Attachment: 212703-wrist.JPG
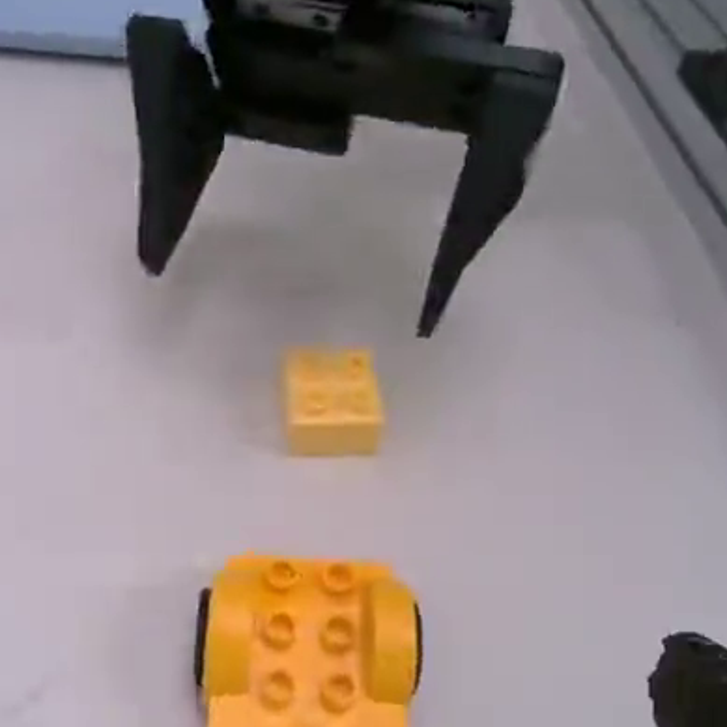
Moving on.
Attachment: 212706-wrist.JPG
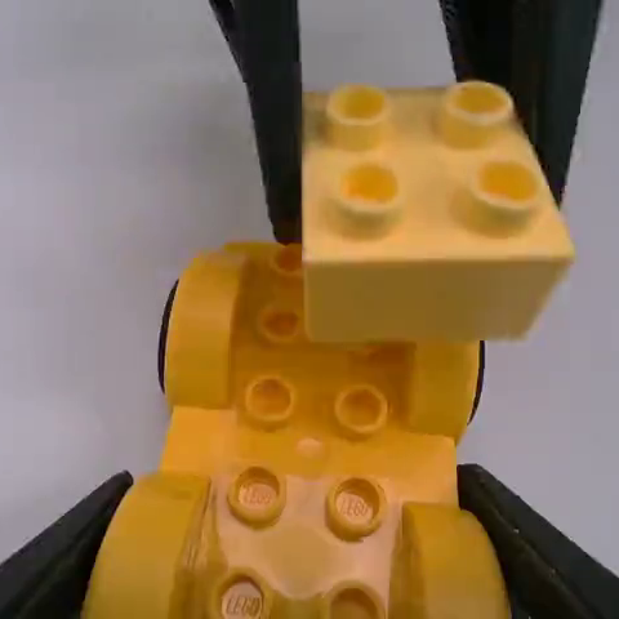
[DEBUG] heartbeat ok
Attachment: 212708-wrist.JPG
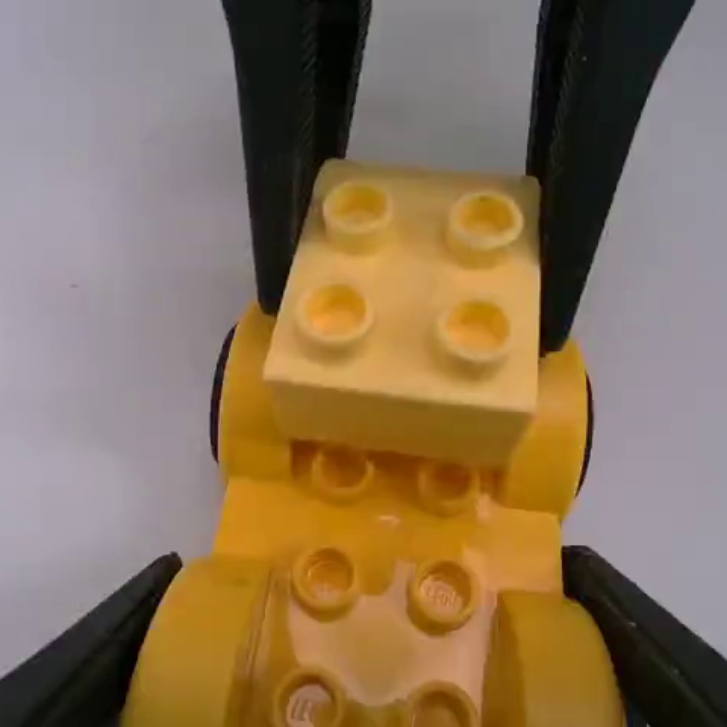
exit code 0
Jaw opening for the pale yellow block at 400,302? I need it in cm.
3.3
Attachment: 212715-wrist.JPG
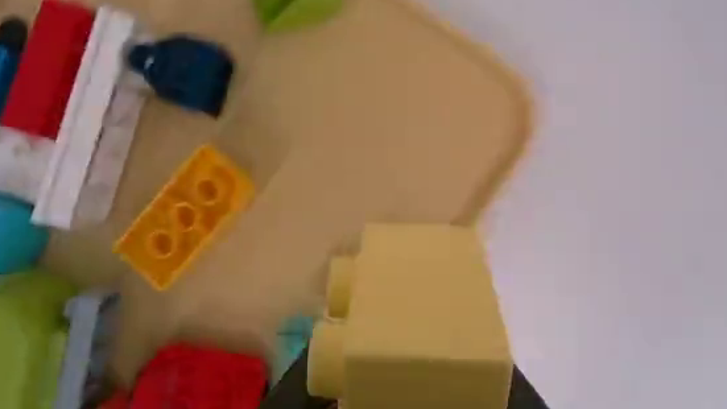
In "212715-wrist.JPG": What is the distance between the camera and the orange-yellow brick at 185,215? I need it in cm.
23.7
